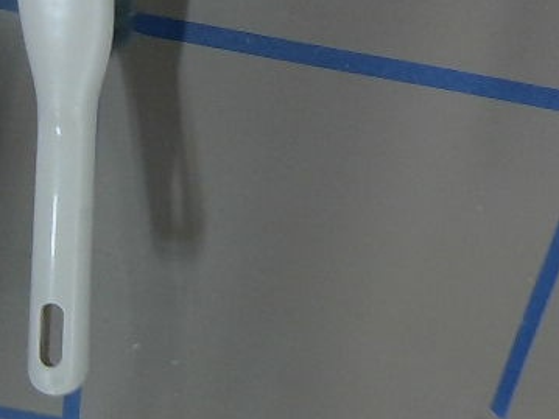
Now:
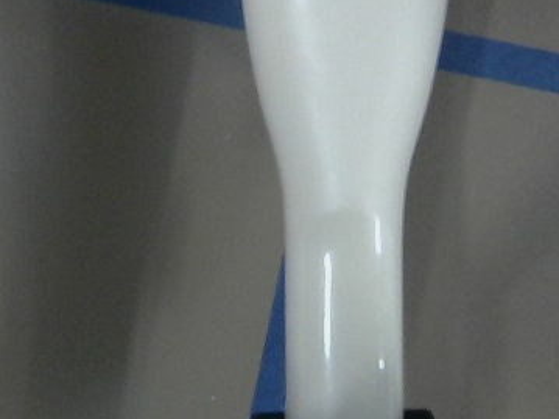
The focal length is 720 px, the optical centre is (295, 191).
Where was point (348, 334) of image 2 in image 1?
[57, 168]
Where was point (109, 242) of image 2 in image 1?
out of view
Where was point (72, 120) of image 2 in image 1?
out of view
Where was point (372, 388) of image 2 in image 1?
[71, 193]
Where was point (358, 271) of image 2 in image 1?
[60, 139]
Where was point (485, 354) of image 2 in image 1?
[199, 197]
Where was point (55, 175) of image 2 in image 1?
out of view
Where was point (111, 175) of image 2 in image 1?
out of view
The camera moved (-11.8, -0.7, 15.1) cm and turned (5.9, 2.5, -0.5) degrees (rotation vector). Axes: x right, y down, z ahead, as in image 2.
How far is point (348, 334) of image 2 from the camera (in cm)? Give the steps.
Same point in image 1: (57, 168)
Lens distortion: small
Without the rotation = (57, 168) rotated by (-5.9, -2.5, 0.5) degrees = (21, 240)
Shift in x = 21 - 348 = -327 px
Pixels from centre = 21 - 295 = -274 px
Depth = (focal length × move right - pixels from centre × move ahead) / shift = (720 × (-11.8) - (-274) × 15.1) / (-327) = (-8496 - (-4137.4)) / (-327) = -4358.6 / (-327) = 13.3 cm
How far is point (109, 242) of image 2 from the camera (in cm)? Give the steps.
Same point in image 1: out of view, so can't triangulate
Depth ≈ 19.6 cm
